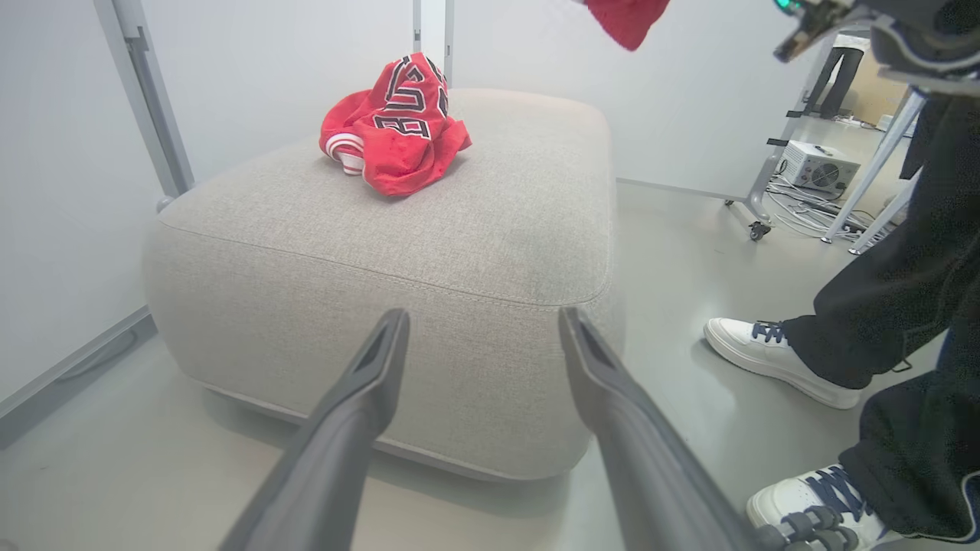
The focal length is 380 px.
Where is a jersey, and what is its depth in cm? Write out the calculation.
Position in the image: (393, 126)
Opposite edges: (347, 173), (447, 95)
Span in the image = sqrt((447 - 347)**2 + (173 - 95)**2) = 127 px
Real span ~ 13.8 cm
Distance = focal length * real span / span in the image = 380 * 13.8 / 127 = 41.3 cm
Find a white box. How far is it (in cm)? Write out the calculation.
Position in the image: (815, 164)
Opposite edges: (809, 188), (826, 147)
Span in the image = sqrt((826 - 809)**2 + (188 - 147)**2) = 44 px
Real span ~ 17.5 cm
Distance = focal length * real span / span in the image = 380 * 17.5 / 44 = 151.1 cm
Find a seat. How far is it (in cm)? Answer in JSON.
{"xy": [398, 229], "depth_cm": 34.6}
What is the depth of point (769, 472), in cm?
51.4
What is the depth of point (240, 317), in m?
0.356
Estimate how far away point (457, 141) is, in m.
0.421
